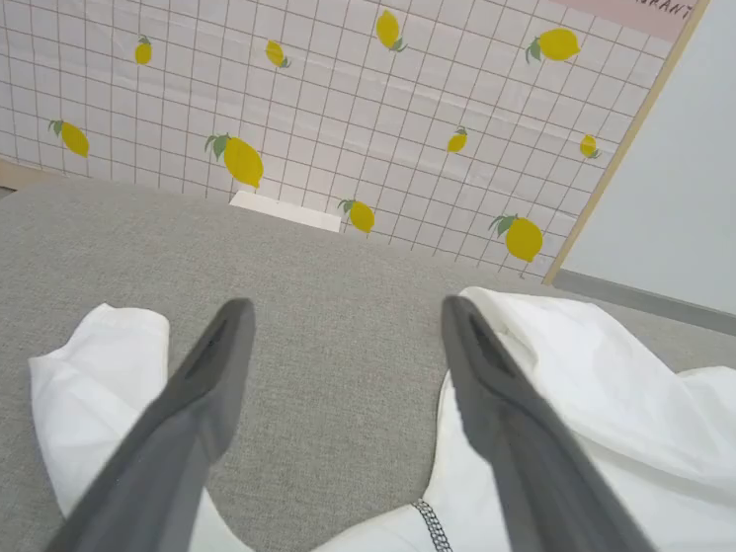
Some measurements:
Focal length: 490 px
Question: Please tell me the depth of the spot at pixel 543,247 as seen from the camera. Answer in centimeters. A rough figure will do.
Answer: I'd estimate 102 cm.

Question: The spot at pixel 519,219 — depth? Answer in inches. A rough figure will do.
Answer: It's about 39 in away.

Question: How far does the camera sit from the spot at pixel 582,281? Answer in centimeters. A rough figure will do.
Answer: Its depth is about 128 cm.

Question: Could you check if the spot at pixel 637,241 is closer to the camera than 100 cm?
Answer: no

